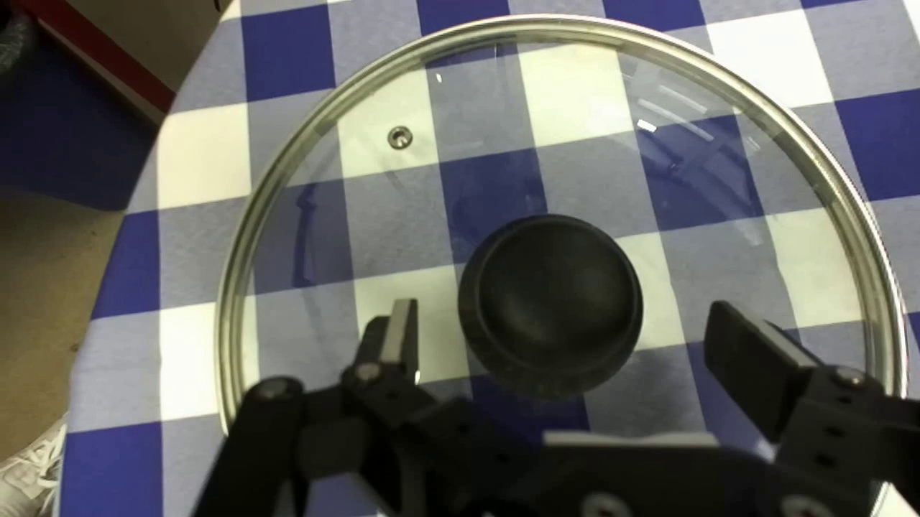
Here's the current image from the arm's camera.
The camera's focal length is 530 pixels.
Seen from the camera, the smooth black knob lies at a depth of 15.1 cm.
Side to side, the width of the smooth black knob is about 5.4 cm.
